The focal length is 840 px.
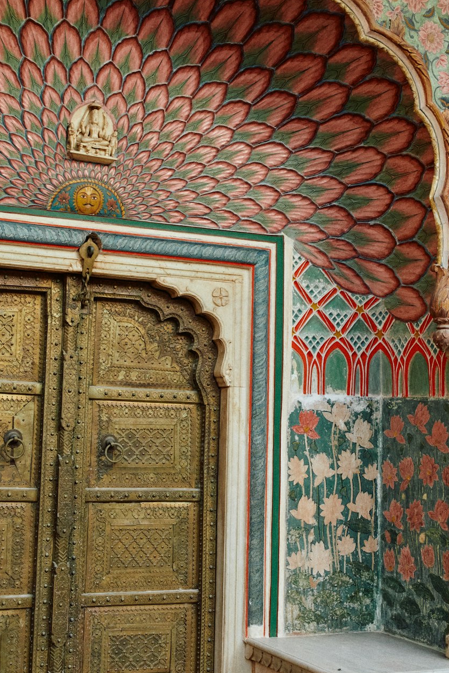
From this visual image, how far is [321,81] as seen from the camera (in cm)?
323

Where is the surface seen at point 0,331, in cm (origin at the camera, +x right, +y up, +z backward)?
(-88, 2, -329)

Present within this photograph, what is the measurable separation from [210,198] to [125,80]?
597 mm

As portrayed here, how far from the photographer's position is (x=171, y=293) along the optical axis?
3482mm

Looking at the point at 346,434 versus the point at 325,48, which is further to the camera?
the point at 346,434

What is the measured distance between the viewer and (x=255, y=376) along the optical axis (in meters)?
3.54

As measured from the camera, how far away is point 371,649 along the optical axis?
3300 mm

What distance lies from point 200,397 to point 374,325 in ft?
2.88

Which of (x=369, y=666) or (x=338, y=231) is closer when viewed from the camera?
(x=369, y=666)

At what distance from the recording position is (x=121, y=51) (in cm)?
309

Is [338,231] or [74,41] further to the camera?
[338,231]

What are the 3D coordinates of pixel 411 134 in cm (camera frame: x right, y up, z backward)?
(72, 78, -326)

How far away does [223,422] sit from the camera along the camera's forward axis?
3523mm

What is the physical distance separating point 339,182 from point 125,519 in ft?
5.40

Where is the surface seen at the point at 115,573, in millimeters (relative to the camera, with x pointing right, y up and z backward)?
(-437, -951, -3363)

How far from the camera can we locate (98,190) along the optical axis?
332 cm

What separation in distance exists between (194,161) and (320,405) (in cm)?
118

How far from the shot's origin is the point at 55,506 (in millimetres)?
3273

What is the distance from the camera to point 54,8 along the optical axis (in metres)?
2.95

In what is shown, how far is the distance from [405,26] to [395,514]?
1.98m

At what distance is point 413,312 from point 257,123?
1056mm
